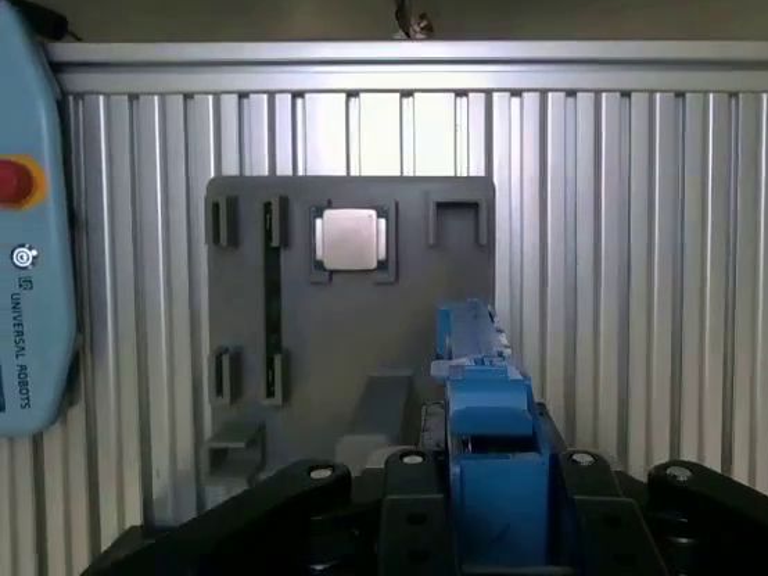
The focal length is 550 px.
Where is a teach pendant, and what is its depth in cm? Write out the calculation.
Pixel: (28, 229)
Endpoints: (38, 42), (38, 432)
Size in pixels = 432 − 42 = 390 px
Physical size ≈ 26.7 cm
Depth = focal length × physical size ÷ size in pixels = 550 × 26.7 ÷ 390 = 37.7 cm
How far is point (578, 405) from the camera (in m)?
0.40
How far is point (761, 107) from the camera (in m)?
0.40
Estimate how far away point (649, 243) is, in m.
0.40
